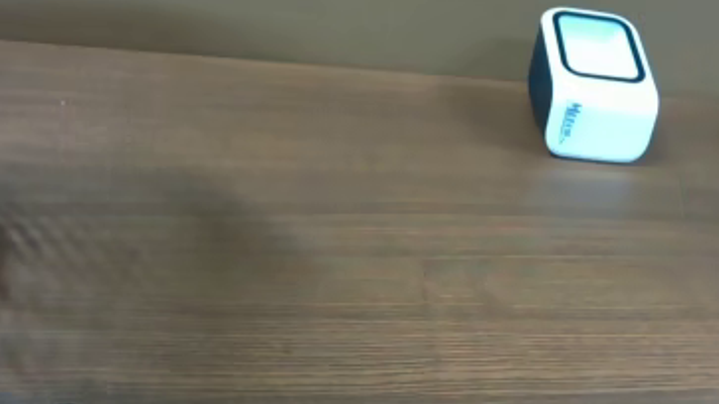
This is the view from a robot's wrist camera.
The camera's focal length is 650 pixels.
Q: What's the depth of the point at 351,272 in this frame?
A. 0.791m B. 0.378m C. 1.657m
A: B. 0.378m
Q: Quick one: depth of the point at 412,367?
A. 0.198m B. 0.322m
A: B. 0.322m
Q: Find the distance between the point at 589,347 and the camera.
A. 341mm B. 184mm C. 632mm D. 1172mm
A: A. 341mm
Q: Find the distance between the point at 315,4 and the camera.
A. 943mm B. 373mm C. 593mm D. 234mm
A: C. 593mm
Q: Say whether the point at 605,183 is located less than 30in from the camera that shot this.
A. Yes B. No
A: A. Yes
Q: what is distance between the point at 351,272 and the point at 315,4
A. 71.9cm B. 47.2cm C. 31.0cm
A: C. 31.0cm
